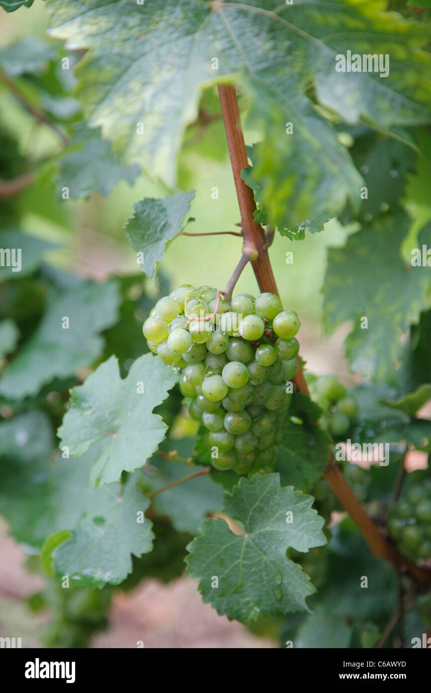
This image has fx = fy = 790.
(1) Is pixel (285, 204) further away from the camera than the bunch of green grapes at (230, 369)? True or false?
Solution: False
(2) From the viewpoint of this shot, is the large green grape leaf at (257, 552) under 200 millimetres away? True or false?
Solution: False
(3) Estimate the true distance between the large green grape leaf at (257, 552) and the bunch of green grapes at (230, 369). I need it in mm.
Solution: 114
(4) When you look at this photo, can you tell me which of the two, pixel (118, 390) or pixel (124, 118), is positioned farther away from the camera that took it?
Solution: pixel (118, 390)
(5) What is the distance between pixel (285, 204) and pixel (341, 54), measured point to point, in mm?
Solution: 95
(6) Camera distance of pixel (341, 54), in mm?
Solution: 395
